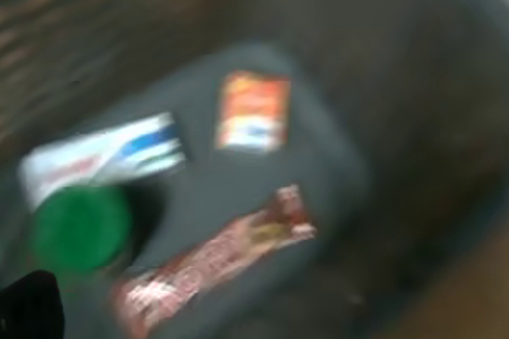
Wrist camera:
- width of the green-capped bottle in scene: 68 millimeters
- estimated depth of the long foil-wrapped snack bar: 477 millimeters
